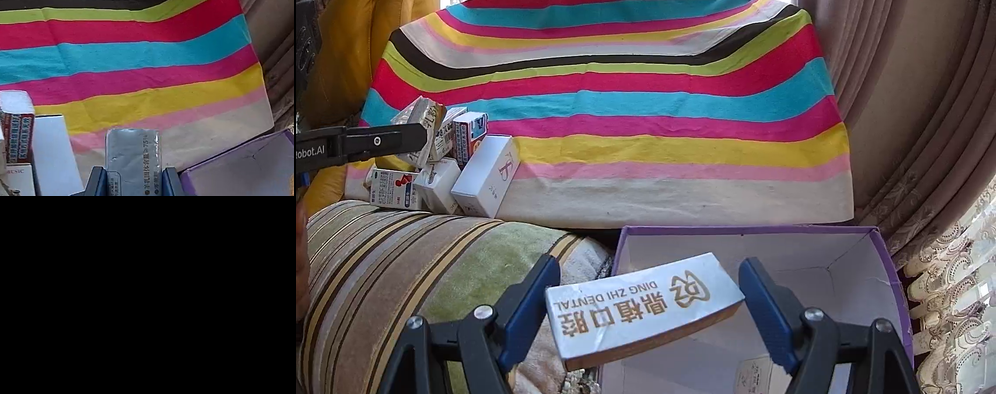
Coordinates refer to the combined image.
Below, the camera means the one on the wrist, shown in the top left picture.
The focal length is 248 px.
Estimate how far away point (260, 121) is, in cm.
41.7
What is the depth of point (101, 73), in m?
0.34
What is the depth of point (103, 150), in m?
0.27
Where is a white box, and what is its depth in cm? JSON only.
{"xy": [56, 165], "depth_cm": 19.6}
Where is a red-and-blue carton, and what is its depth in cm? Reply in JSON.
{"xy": [18, 131], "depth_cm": 17.8}
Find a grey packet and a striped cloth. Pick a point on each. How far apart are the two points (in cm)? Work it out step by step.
Grey packet: pixel (134, 173), depth: about 11.3 cm
Striped cloth: pixel (56, 41), depth: about 35.2 cm
Difference in the image plane: about 17.5 cm
Depth difference = 35.2 - 11.3 = 23.9 cm
Distance = sqrt(difference in the image plane^2 + depth difference^2) = sqrt(17.5^2 + 23.9^2) = 29.6 cm
